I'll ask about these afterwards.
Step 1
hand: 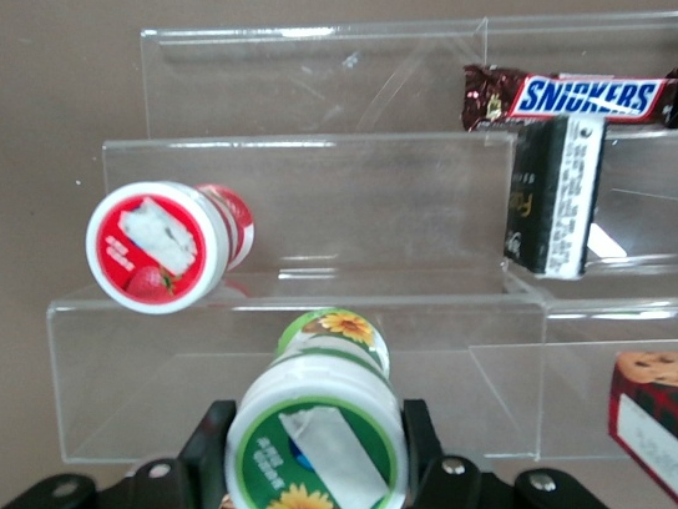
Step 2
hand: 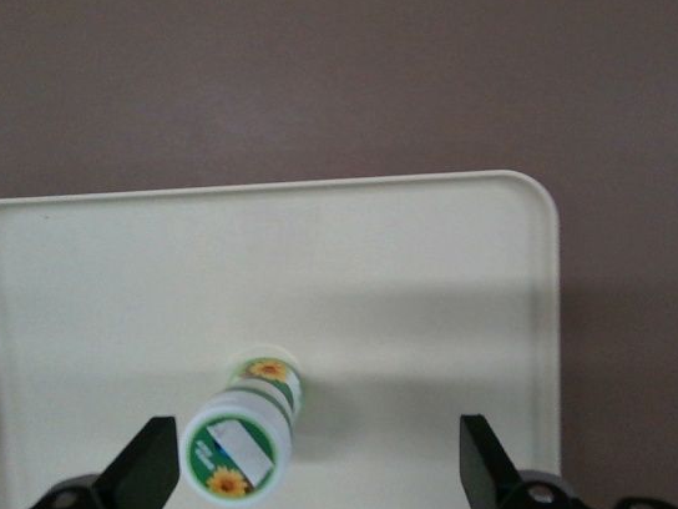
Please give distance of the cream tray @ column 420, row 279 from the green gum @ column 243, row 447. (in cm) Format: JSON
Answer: {"estimate_cm": 14.5}
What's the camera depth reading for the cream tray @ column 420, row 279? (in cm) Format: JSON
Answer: {"estimate_cm": 30.7}
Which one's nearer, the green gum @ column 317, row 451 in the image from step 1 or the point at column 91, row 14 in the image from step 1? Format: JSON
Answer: {"estimate": "green gum @ column 317, row 451 in the image from step 1"}
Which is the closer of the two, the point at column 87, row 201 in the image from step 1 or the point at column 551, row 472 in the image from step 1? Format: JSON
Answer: {"estimate": "point at column 551, row 472 in the image from step 1"}
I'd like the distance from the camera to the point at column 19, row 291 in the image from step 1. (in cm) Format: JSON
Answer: {"estimate_cm": 37.9}
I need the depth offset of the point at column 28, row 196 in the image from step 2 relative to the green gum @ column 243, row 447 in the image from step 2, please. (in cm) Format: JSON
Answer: {"estimate_cm": 8.3}
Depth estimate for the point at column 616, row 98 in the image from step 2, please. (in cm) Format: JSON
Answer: {"estimate_cm": 29.1}
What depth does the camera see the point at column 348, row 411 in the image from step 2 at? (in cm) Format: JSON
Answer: {"estimate_cm": 31.7}
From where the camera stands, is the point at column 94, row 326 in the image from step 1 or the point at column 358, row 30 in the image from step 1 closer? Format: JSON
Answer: {"estimate": "point at column 94, row 326 in the image from step 1"}
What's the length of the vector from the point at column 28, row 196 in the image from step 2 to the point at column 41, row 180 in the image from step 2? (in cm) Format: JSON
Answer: {"estimate_cm": 1.5}
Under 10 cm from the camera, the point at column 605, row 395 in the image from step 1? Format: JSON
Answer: {"estimate": false}
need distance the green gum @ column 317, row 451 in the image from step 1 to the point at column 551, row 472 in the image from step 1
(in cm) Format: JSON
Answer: {"estimate_cm": 6.2}
